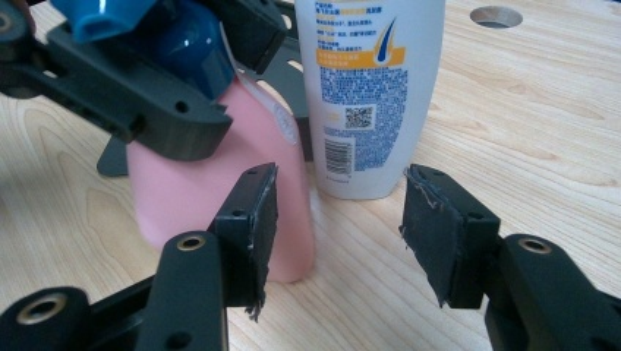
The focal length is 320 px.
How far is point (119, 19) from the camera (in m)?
0.06
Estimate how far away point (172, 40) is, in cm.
8.3
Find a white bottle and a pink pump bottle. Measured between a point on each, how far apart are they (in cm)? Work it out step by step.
White bottle: at (369, 40), depth ≈ 11.8 cm
Pink pump bottle: at (179, 189), depth ≈ 11.0 cm
Offset in the image plane ≈ 8.7 cm
Depth offset = 11.8 - 11.0 = 0.8 cm
Total distance = √(offset in the image plane² + depth offset²) = √(8.7² + 0.8²) = 8.7 cm
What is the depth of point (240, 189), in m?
0.08
